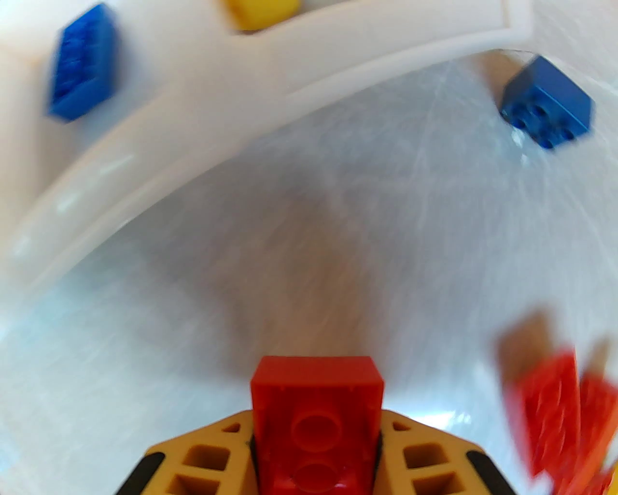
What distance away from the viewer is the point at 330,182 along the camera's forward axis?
116 millimetres

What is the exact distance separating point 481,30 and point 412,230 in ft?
0.27

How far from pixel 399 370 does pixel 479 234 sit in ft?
0.20

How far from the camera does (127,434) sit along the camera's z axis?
0.13 m

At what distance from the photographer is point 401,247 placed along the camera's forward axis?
115mm

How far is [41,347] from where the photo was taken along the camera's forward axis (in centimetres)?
13.2

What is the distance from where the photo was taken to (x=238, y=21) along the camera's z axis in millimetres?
104

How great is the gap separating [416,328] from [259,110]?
9.3 centimetres

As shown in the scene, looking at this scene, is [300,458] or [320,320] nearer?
[300,458]

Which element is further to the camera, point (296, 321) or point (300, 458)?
point (296, 321)

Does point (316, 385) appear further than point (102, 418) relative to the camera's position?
No

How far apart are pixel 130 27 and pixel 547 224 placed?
230 millimetres

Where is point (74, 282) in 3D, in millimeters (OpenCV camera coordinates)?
(-115, 11, 127)

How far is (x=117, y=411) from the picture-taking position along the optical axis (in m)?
0.13

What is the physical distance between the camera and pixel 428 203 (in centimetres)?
11.4

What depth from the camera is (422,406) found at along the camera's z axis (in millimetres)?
117

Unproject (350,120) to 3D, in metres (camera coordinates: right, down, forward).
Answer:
(0.016, -0.052, 0.114)
